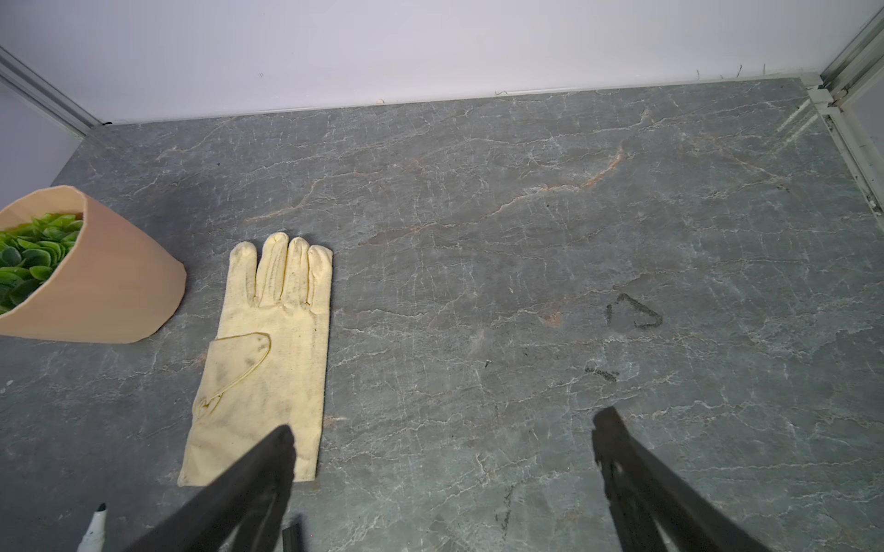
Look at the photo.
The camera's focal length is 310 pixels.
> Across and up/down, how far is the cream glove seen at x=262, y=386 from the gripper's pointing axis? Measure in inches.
left 7.3 in and down 6.2 in
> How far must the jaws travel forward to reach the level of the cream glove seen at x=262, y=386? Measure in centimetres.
around 17.0 cm
